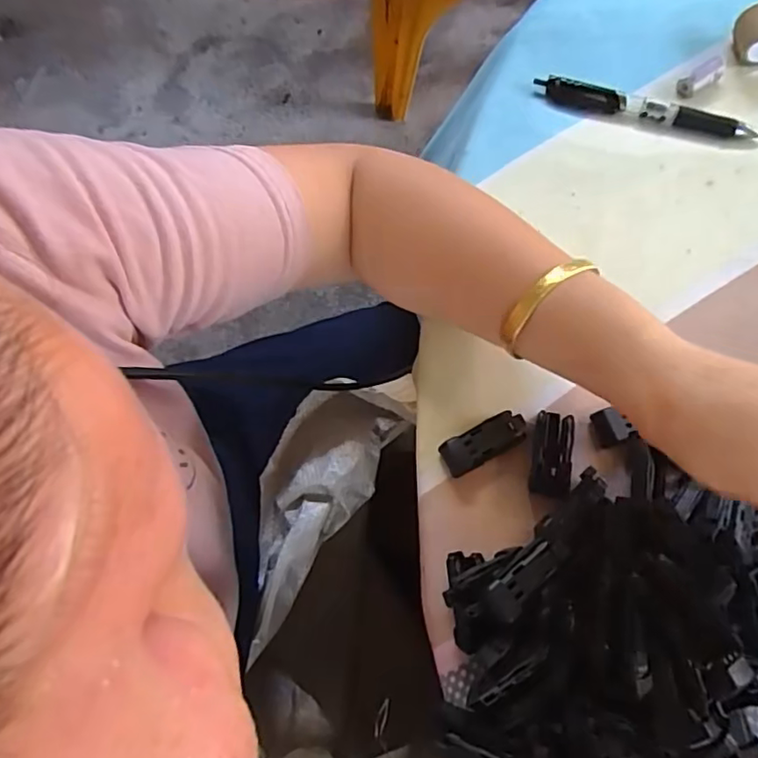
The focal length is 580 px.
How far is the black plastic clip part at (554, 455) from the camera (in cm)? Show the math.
Edges: (555, 412), (548, 498)
Physical size ≈ 4.7 cm
Size in pixels = √((555 - 548)² + (498 - 412)²) = 86 px
Depth = focal length · physical size / size in pixels = 580 · 4.7 / 86 = 31.7 cm
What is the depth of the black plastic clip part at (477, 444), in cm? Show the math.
Edges: (443, 463), (525, 420)
Physical size ≈ 5.2 cm
Size in pixels = √((525 - 443)² + (463 - 420)²) = 93 px
Depth = focal length · physical size / size in pixels = 580 · 5.2 / 93 = 32.4 cm
